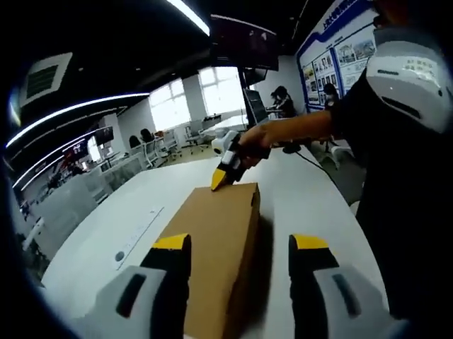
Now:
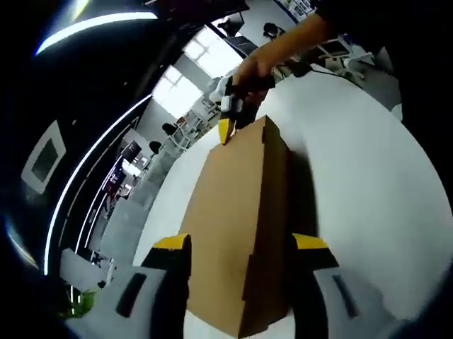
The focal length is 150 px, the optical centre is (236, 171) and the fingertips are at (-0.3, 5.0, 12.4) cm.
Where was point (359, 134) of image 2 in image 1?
[318, 218]
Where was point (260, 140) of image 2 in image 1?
[249, 202]
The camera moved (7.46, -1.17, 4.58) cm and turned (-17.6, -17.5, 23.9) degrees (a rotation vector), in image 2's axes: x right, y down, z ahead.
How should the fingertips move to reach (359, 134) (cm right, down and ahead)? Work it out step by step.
Same point in image 1: (318, 218)
Lens distortion: too large to triangulate
Depth ≈ 18.3 cm
Right of the camera ≈ 20.6 cm
Down from the camera ≈ -6.2 cm
Offset = (right, down, depth) − fingertips = (20.6, -6.2, 18.3) − (-0.3, 5.0, 12.4) = (20.9, -11.2, 5.9) cm
Between the fingers? no
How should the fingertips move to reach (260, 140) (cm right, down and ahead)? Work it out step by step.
Same point in image 1: (249, 202)
Lens distortion: small
Without the rotation = (249, 202) rotated by (17.6, 17.5, -23.9) degrees = (299, 138)
Parallax in x = 299 − 260 = 39 px
Pixels from centre = 299 − 236 = 63 px
Depth = (focal length × move right − pixels from centre × move ahead) ÷ parallax = (150 × 7.46 − 63 × 4.58) ÷ 39 = (1119 − 288.54) ÷ 39 = 830.46 ÷ 39 = 21.3 cm
Right of the camera = (x − centre x) × depth ÷ focal length = (260 − 236) × 21.3 ÷ 150 = 3.4 cm
Down from the camera = (y − centre y) × depth ÷ focal length = (140 − 171) × 21.3 ÷ 150 = -4.4 cm
Offset = (right, down, depth) − fingertips = (3.4, -4.4, 21.3) − (-0.3, 5.0, 12.4) = (3.7, -9.4, 8.9) cm
Between the fingers? no
